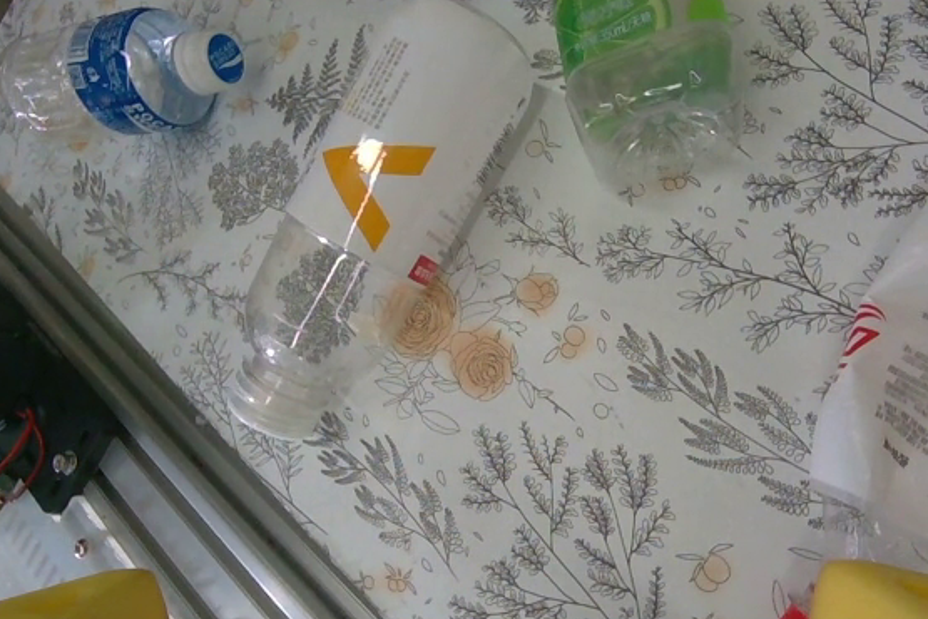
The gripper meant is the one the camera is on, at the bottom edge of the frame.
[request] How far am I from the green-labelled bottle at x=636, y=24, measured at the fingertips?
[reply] 19.3 centimetres
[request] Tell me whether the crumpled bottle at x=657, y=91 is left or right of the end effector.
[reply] right
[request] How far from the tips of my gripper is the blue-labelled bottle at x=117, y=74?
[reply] 35.9 centimetres
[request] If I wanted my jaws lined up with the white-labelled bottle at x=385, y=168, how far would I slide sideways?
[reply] left: 3.5 centimetres
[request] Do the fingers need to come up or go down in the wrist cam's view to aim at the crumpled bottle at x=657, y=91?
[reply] up
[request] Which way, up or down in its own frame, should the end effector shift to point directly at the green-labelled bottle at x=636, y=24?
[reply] up
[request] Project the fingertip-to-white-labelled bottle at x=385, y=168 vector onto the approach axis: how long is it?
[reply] 17.7 centimetres
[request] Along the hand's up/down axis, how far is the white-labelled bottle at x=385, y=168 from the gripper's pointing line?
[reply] up: 3.0 centimetres
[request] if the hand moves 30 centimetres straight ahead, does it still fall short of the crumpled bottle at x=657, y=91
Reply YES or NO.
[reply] NO
